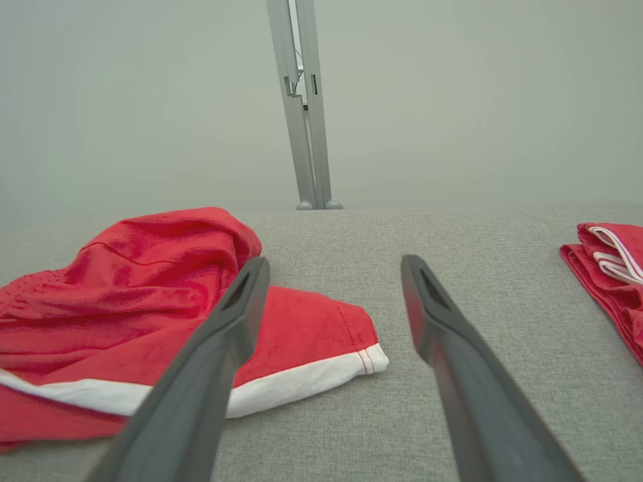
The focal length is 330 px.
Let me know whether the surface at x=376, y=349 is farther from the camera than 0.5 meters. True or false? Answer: false
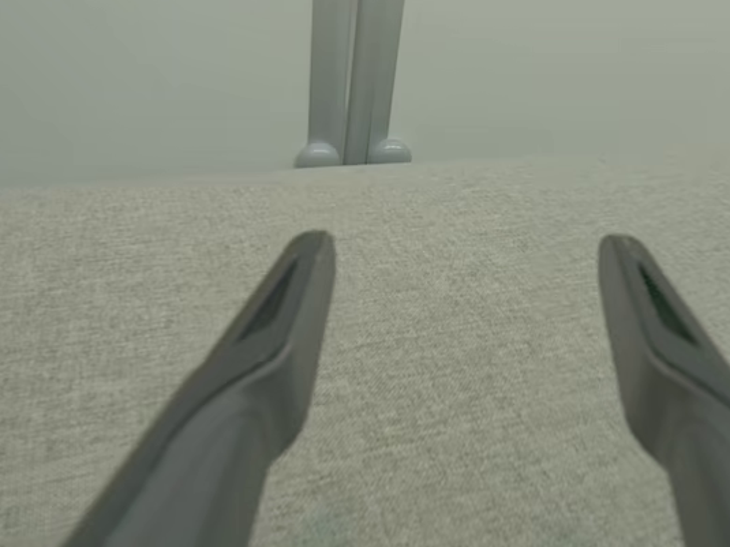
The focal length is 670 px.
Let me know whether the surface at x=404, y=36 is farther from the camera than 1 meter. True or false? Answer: false
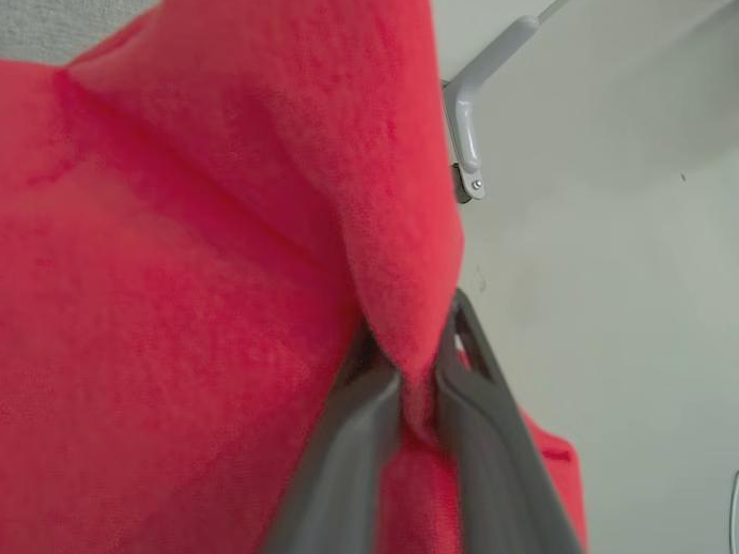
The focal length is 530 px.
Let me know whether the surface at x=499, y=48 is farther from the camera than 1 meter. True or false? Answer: false
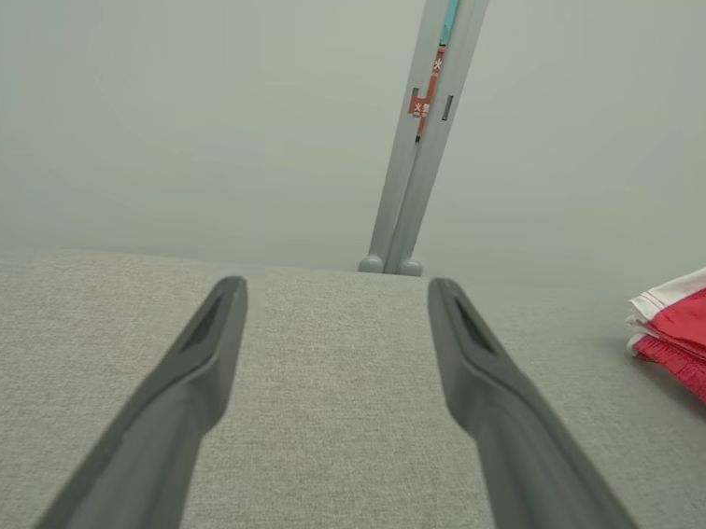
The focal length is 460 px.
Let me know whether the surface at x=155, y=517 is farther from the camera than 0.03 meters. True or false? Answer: true
